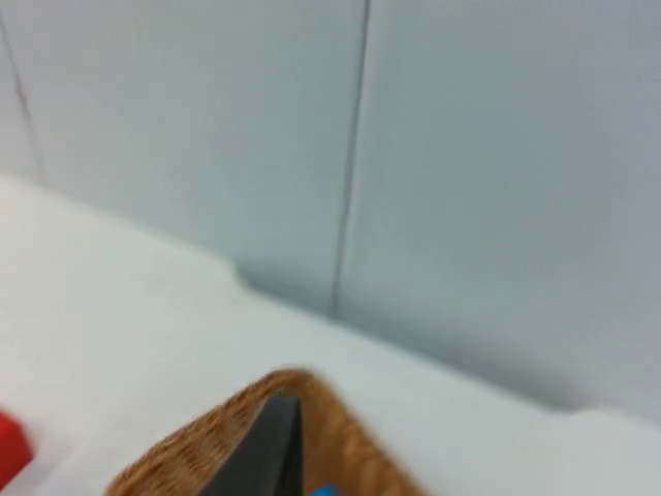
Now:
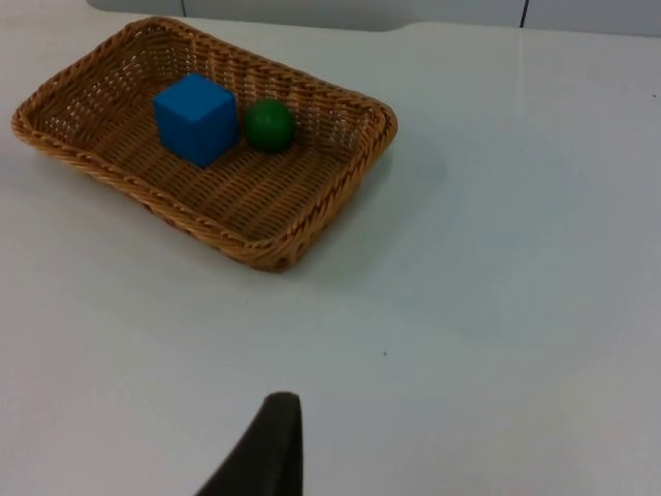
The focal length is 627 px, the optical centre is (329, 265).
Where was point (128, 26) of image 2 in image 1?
[270, 375]
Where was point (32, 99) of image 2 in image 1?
[130, 473]
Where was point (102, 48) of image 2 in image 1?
[234, 402]
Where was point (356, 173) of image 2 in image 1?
out of view
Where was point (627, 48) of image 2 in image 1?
out of view
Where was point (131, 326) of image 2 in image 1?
out of view
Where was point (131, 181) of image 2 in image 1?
out of view
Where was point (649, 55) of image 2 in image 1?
out of view
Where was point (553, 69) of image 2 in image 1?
out of view
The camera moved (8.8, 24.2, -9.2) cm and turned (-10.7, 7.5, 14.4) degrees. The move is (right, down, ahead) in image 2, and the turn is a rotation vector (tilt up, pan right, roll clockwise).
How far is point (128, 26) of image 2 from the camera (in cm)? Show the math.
In image 1: (270, 375)
Lens distortion: small
Without the rotation = (270, 375) rotated by (10.7, -7.5, -14.4) degrees = (203, 280)
Parallax in y = 280 - 26 = 254 px
Pixels from centre = 280 - 265 = 15 px
Depth = (focal length * move down - pixels from centre * move ahead) / parallax = (627 * 24.2 - 15 * (-9.2)) / 254 = (15173.4 - (-138)) / 254 = 15311.4 / 254 = 60.3 cm
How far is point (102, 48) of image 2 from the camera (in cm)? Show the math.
In image 1: (234, 402)
Lens distortion: small
Without the rotation = (234, 402) rotated by (10.7, -7.5, -14.4) degrees = (175, 315)
Parallax in y = 315 - 48 = 267 px
Pixels from centre = 315 - 265 = 50 px
Depth = (focal length * move down - pixels from centre * move ahead) / parallax = (627 * 24.2 - 50 * (-9.2)) / 267 = (15173.4 - (-460)) / 267 = 15633.4 / 267 = 58.6 cm
